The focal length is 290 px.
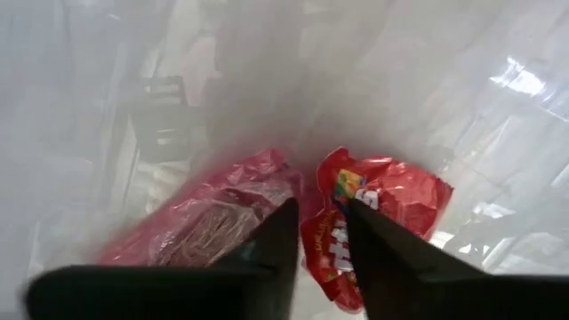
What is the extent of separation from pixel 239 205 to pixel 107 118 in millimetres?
57

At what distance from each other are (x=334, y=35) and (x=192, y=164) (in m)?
0.072

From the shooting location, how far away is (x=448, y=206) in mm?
138

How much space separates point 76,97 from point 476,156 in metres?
0.161

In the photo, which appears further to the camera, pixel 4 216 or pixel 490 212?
pixel 490 212

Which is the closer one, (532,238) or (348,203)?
(348,203)

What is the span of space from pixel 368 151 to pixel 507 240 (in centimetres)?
10.1

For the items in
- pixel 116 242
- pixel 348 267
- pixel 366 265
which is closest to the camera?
pixel 366 265

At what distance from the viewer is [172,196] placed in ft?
0.388

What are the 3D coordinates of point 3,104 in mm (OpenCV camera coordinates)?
(-96, -20, 97)

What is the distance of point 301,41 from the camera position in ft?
0.326

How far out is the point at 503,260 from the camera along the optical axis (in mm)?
160

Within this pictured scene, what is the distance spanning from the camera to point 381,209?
10.4 cm

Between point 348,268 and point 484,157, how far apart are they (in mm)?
82

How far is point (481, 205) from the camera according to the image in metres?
0.140

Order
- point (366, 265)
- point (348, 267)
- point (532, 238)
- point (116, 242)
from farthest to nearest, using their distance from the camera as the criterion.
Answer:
point (532, 238) > point (116, 242) > point (348, 267) > point (366, 265)

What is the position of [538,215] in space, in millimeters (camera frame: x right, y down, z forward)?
(130, 27, 148)

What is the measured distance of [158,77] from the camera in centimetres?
9.9

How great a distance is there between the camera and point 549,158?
13.3 cm

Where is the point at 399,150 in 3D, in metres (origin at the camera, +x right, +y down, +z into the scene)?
(0.048, -0.005, 0.122)

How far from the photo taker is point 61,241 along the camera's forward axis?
122mm

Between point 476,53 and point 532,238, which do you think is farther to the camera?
point 532,238

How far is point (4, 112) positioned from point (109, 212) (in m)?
0.049
